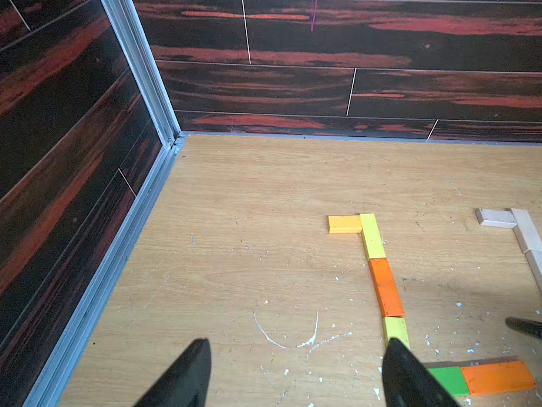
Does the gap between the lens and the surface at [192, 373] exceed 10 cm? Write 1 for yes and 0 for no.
0
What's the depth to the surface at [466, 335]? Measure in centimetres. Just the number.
33.0
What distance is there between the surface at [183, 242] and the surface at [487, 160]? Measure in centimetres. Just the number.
68.1
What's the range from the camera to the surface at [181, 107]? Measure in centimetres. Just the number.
61.1
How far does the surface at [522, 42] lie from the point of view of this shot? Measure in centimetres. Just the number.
43.5
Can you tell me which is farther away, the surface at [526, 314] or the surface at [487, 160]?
surface at [487, 160]
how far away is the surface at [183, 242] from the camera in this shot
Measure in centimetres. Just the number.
45.7
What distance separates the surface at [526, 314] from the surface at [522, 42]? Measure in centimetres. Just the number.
45.7
